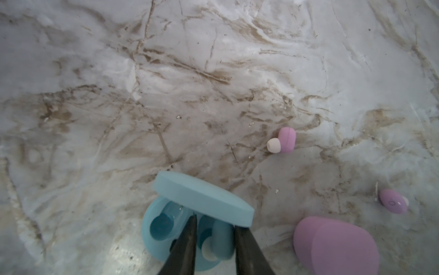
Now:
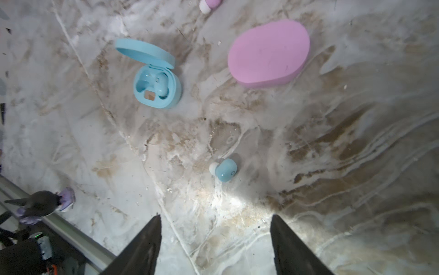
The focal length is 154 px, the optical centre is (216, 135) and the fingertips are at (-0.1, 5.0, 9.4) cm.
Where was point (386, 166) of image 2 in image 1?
out of view
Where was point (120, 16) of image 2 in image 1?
[133, 63]
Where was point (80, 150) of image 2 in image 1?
out of view
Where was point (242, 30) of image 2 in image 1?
[302, 190]
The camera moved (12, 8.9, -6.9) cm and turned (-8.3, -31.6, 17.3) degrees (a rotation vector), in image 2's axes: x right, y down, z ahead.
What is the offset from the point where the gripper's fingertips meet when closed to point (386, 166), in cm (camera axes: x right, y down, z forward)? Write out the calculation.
In image 1: out of view, so can't triangulate
Estimated depth: about 10.8 cm
Right of the camera: about 12.0 cm
Down from the camera: about 2.0 cm
Offset = (right, down, depth) - fingertips = (12.0, 2.0, 10.8) - (-0.1, 5.0, 9.4) = (12.1, -3.0, 1.4) cm
Is that point where the fingertips would close? no
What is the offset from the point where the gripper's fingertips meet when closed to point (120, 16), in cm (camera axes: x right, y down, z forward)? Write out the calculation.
In image 1: (133, 63)
Lens distortion: small
With the camera's turn undone = (133, 63) rotated by (8.3, 31.6, -17.3) degrees = (203, 62)
Shift in x = 203 - 120 = 83 px
Pixels from centre = 203 - 216 = -13 px
Depth = (focal length * move right - pixels from centre * move ahead) / shift = (154 * 12 - (-13) * (-6.9)) / 83 = (1848 - 89.7) / 83 = 1758.3 / 83 = 21.2 cm
Right of the camera: about -13.2 cm
Down from the camera: about -15.4 cm
Offset = (right, down, depth) - fingertips = (-13.2, -15.4, 21.2) - (-0.1, 5.0, 9.4) = (-13.1, -20.4, 11.8) cm
Is that point where the fingertips would close? no
